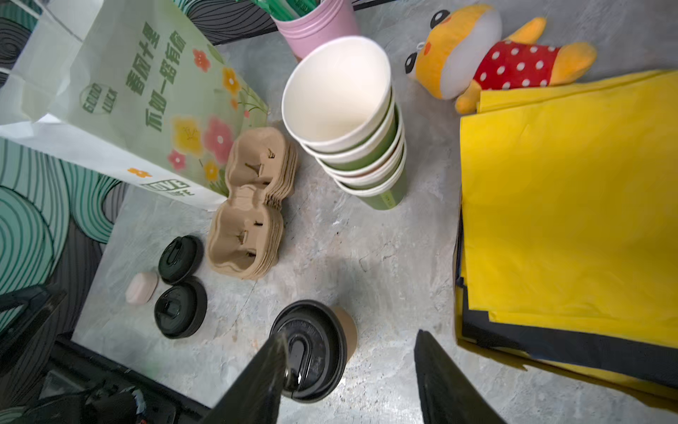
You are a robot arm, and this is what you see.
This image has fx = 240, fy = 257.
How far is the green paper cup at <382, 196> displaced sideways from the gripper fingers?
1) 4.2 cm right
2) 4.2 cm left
1
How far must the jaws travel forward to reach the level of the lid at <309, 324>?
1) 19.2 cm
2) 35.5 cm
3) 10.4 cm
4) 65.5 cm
3
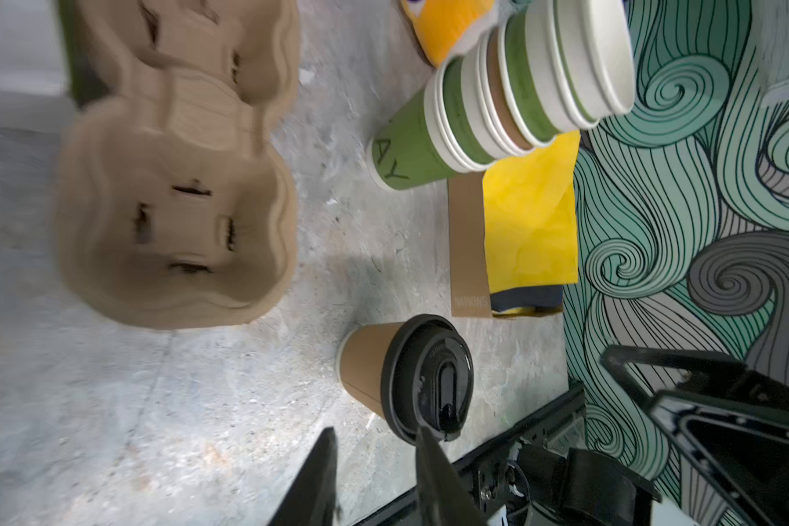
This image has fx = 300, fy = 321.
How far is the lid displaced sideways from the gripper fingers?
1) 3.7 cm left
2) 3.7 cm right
2
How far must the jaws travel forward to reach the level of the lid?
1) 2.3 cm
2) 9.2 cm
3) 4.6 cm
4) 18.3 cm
2
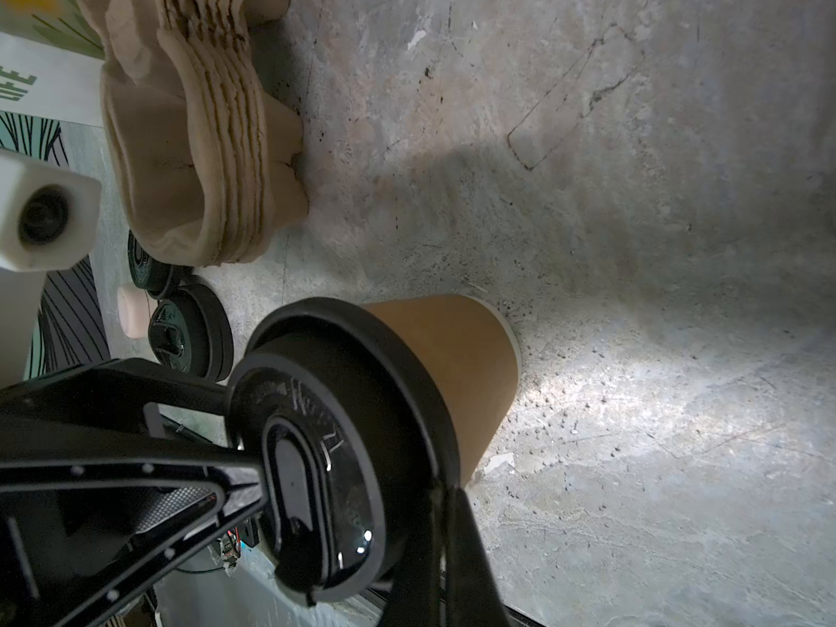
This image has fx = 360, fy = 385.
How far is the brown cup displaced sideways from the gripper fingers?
1.5 cm right
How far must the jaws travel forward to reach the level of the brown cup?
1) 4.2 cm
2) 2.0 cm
1
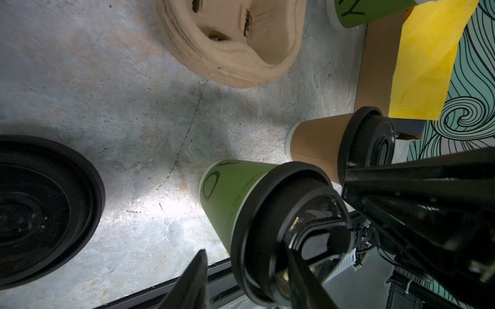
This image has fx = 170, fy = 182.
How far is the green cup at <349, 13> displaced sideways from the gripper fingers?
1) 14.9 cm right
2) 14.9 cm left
1
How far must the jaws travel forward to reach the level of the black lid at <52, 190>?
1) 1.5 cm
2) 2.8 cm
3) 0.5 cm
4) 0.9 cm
2
